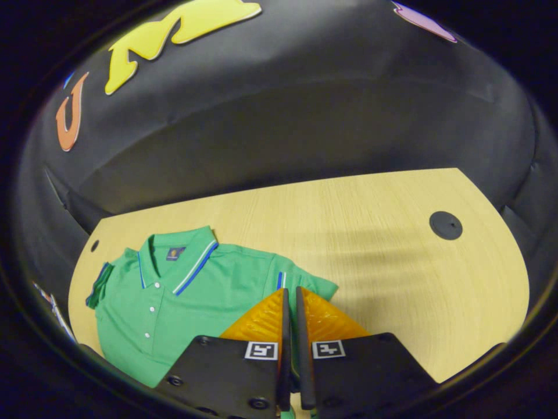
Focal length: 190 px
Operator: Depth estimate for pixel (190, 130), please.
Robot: Depth: 26.5cm.
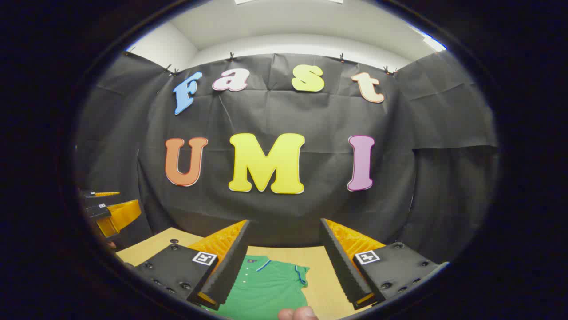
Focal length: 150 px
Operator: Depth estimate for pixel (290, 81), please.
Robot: Depth: 73.8cm.
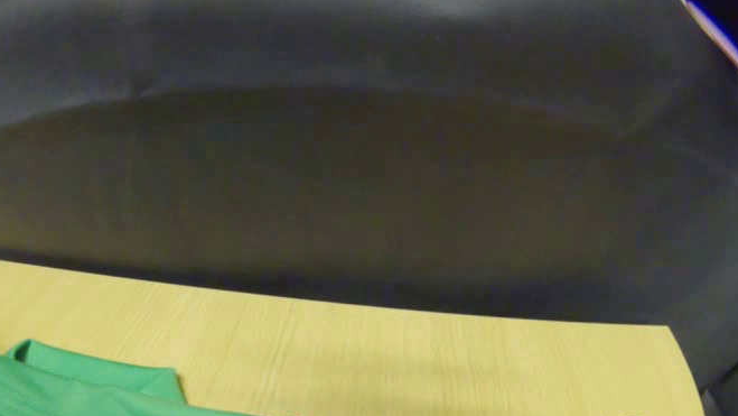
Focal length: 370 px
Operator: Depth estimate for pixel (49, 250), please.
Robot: Depth: 27.0cm.
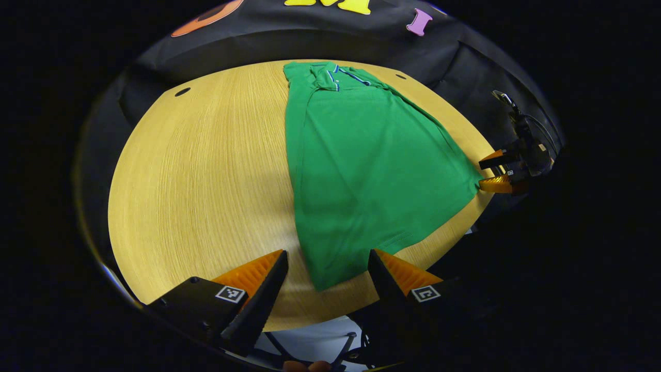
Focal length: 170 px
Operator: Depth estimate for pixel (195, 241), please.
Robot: Depth: 13.7cm.
